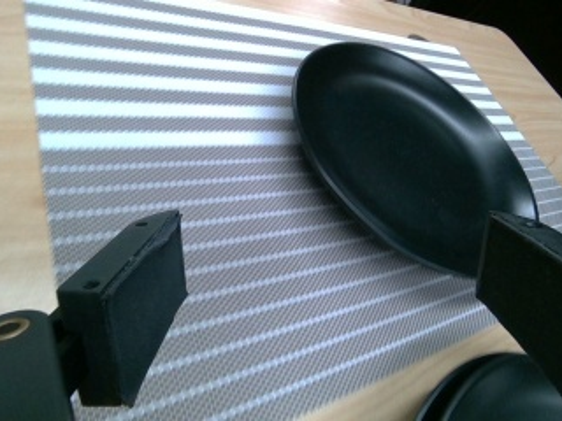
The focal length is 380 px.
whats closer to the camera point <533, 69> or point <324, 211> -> point <324, 211>
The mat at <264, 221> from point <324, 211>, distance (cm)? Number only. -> 4.3
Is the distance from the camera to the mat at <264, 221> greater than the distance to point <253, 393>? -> Yes
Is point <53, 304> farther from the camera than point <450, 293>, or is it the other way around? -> point <450, 293>
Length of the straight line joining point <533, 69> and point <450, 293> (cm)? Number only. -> 46.6
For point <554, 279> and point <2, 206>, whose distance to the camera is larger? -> point <2, 206>
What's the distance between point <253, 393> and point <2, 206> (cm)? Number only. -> 13.5
